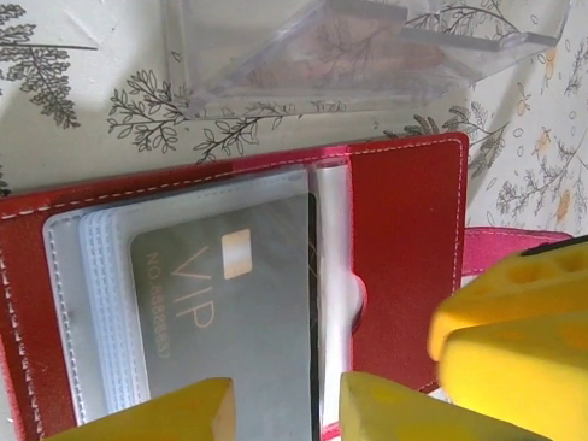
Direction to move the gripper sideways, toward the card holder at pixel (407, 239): right.
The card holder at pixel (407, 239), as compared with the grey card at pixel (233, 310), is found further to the right in the image.
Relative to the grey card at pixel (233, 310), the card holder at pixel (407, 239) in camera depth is farther.
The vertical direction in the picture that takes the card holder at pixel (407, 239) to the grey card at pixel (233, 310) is down.
